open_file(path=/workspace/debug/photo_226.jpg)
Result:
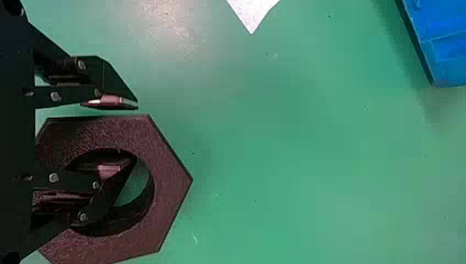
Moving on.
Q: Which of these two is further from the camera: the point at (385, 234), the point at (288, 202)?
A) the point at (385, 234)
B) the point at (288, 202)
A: A
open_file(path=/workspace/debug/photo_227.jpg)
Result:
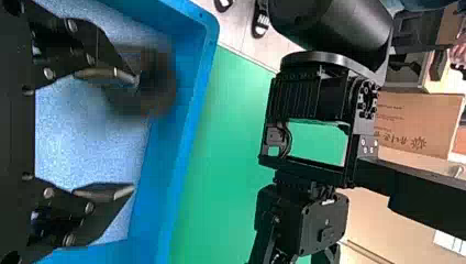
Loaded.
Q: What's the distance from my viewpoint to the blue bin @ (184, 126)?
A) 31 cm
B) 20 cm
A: A
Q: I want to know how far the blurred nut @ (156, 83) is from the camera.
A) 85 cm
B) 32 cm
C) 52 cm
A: B
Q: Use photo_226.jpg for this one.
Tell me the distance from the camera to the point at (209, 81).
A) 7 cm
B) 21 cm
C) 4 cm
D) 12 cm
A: B
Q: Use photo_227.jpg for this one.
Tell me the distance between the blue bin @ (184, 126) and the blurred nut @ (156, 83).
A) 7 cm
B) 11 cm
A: A
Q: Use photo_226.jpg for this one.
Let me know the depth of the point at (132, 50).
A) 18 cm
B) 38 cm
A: A
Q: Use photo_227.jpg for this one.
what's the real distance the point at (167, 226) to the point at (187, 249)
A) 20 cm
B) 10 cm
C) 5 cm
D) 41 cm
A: A
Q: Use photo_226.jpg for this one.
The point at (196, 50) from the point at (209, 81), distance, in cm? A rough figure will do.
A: 3 cm.
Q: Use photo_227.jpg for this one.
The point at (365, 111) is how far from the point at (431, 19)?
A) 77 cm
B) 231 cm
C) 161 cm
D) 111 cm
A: B
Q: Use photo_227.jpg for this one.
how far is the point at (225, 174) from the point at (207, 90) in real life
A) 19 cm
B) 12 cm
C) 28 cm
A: A
